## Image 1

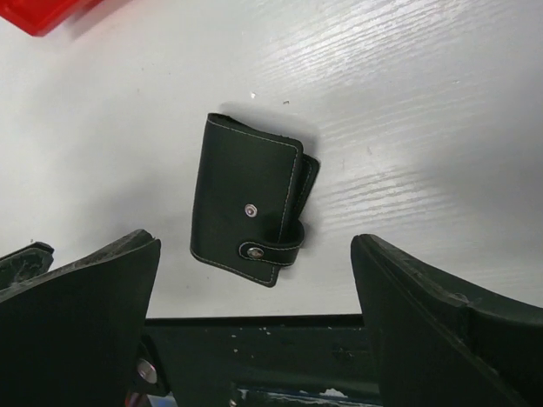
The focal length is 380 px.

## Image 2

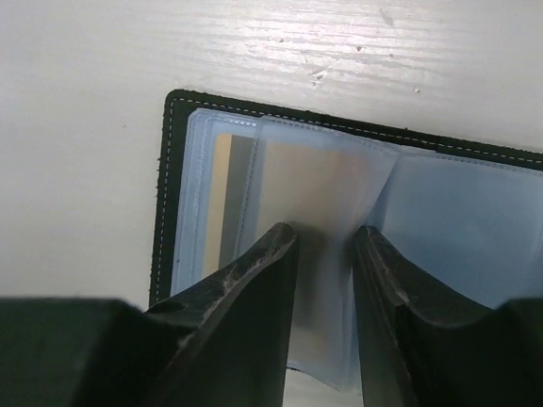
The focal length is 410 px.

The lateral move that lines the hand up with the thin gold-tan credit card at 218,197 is 42 millimetres left.
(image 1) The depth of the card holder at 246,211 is 245 millimetres.
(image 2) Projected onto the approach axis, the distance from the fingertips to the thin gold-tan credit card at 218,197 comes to 18 millimetres.
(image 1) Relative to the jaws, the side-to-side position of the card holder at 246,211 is 6 millimetres left.
